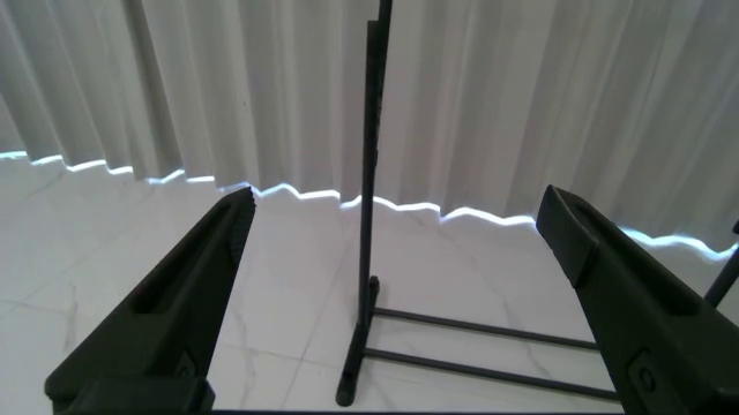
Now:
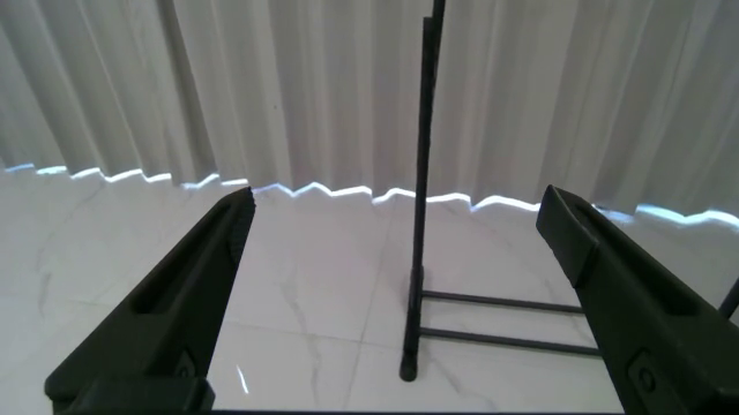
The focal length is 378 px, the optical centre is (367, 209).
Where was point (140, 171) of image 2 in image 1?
[103, 162]
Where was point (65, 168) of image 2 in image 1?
[25, 154]
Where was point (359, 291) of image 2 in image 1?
[309, 303]
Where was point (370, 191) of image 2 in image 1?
[338, 196]
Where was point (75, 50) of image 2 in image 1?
[34, 31]
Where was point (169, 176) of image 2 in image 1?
[131, 170]
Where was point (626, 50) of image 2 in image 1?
[603, 66]
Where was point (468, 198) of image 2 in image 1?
[438, 209]
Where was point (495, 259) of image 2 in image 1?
[457, 277]
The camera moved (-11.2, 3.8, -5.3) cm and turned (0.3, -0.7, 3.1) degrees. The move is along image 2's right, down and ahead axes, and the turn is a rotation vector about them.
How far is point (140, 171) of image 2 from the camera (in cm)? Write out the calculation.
Match in image 1: (103, 162)
Lens distortion: small
Without the rotation = (103, 162) rotated by (-0.3, 0.7, -3.1) degrees = (108, 178)
Disparity in x = 108 - 140 = -32 px
Pixels from centre = 108 - 367 = -259 px
Depth = (focal length × move right - pixels from centre × move ahead) / disparity = (378 × (-11.2) - (-259) × (-5.3)) / (-32) = (-4233.6 - 1372.7) / (-32) = -5606.3 / (-32) = 175.2 cm
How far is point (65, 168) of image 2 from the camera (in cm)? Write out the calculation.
Match in image 1: (25, 154)
Lens distortion: small
Without the rotation = (25, 154) rotated by (-0.3, 0.7, -3.1) degrees = (31, 175)
Disparity in x = 31 - 65 = -34 px
Pixels from centre = 31 - 367 = -336 px
Depth = (focal length × move right - pixels from centre × move ahead) / disparity = (378 × (-11.2) - (-336) × (-5.3)) / (-34) = (-4233.6 - 1780.8) / (-34) = -6014.4 / (-34) = 176.9 cm
